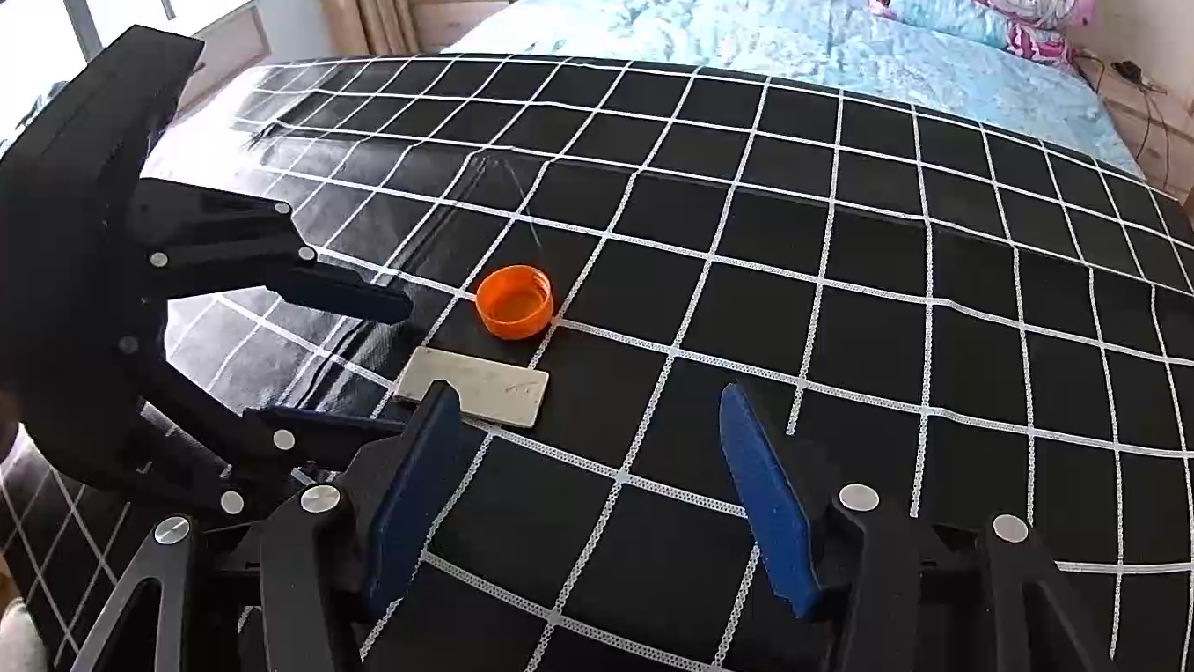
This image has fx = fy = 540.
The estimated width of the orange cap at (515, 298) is 3.0cm.
